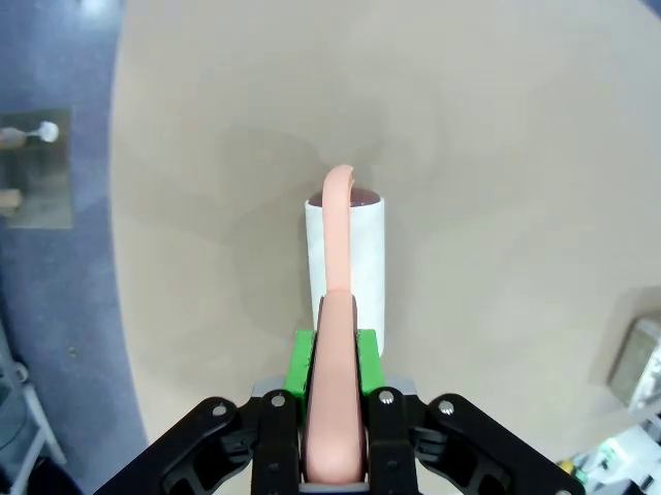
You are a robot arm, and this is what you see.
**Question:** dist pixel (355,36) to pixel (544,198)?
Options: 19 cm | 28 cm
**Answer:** 19 cm

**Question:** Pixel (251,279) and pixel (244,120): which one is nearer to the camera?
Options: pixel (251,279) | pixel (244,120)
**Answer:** pixel (244,120)

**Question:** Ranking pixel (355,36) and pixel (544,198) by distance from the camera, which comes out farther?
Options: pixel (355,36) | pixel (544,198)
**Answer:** pixel (544,198)

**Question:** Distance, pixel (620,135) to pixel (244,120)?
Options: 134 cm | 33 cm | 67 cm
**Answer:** 33 cm

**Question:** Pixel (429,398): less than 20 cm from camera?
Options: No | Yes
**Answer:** No

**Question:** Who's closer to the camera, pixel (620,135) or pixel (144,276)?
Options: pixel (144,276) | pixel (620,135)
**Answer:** pixel (144,276)

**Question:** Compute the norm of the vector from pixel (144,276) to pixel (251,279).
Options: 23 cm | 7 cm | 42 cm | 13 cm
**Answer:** 7 cm

